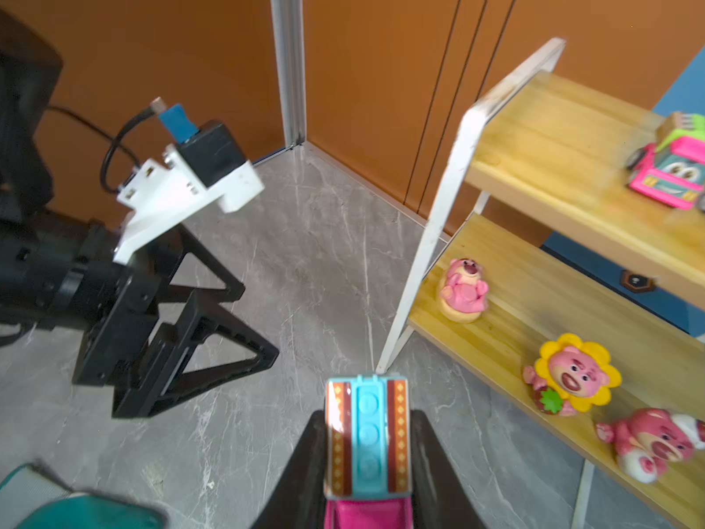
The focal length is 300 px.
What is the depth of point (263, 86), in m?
0.645
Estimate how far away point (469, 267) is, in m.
0.306
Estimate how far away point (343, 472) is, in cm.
8.2
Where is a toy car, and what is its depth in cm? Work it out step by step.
Position in the image: (671, 166)
Edges: (652, 197), (698, 114)
Size in pixels = sqrt((698 - 652)^2 + (197 - 114)^2) = 95 px
True size: about 5.3 cm
Distance from the camera = focal length * true size / size in pixels = 300 * 5.3 / 95 = 16.7 cm
